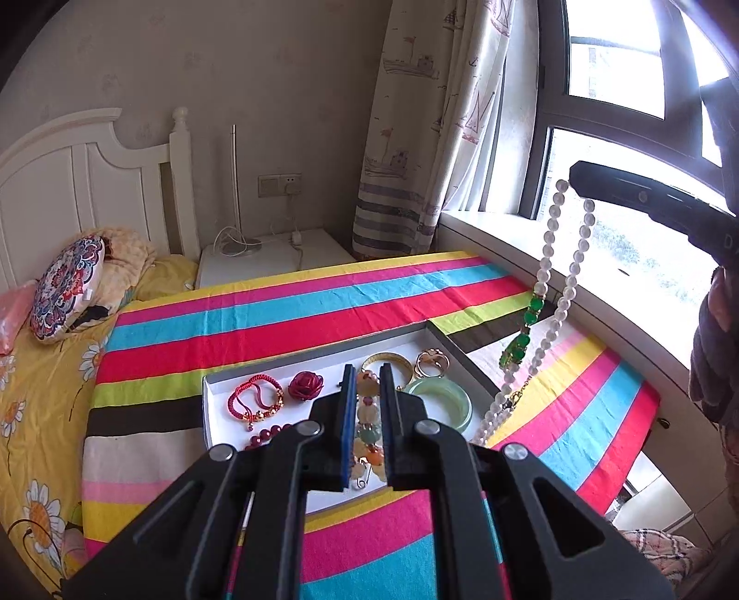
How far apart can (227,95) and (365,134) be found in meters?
0.59

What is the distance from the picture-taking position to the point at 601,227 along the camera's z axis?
708mm

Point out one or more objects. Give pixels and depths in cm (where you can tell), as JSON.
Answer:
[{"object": "multicolour stone bead bracelet", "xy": [367, 434]}, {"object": "shallow white jewelry tray", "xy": [210, 406], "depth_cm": 24.7}, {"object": "rainbow-striped desk", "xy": [324, 314], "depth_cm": 42.6}]

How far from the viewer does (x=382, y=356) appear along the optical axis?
345 millimetres

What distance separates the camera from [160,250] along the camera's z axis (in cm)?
86.8

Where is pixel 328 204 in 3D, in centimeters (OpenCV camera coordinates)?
(-17.0, -41.9, 114.5)

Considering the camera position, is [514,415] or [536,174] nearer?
[514,415]

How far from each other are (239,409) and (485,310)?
16.13 inches

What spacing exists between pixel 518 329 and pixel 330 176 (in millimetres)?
954

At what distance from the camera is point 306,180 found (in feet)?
3.43

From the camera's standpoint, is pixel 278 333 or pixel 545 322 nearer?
pixel 278 333

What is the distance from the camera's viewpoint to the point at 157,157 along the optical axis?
0.69 metres

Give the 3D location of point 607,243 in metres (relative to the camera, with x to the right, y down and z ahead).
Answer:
(0.807, -0.204, 0.693)

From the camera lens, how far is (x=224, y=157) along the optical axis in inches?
33.44

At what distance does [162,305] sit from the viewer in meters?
0.40

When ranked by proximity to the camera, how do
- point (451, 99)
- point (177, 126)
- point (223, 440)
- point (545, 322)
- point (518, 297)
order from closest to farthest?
point (223, 440) < point (545, 322) < point (518, 297) < point (451, 99) < point (177, 126)

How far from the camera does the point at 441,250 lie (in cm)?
82.3

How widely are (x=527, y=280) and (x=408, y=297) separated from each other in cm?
30.3
